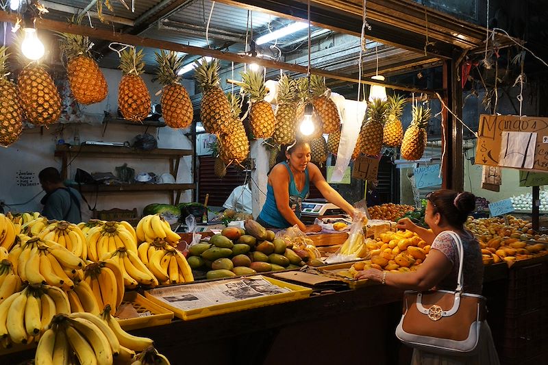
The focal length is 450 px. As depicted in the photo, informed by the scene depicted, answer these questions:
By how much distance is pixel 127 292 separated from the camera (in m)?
2.72

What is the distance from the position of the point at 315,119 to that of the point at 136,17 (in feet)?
9.33

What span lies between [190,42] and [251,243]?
4686mm

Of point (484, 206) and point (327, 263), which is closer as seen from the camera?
point (327, 263)

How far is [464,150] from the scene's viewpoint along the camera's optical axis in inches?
390

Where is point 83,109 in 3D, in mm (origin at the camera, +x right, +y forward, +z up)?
(-3514, 8312, 1342)

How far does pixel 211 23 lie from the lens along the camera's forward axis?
20.8ft

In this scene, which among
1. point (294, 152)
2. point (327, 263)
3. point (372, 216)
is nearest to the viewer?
point (327, 263)

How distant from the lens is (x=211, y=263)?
3484 mm

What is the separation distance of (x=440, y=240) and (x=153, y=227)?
1975 millimetres

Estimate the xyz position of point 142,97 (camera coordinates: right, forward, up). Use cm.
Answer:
(-117, 400, 76)

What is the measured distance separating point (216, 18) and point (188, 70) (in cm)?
272

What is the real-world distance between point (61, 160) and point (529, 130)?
7.50m

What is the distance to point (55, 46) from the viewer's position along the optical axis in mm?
6312

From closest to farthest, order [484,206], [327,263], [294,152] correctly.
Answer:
[327,263] → [294,152] → [484,206]

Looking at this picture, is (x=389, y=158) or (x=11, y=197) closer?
(x=11, y=197)

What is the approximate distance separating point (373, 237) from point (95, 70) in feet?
11.3

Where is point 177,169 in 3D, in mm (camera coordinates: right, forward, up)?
(-2063, 9641, 279)

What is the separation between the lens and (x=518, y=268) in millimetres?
4453

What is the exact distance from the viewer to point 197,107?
373 inches

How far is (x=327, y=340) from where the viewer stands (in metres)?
3.43

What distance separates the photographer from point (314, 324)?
3348 millimetres

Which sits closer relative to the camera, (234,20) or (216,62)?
(216,62)
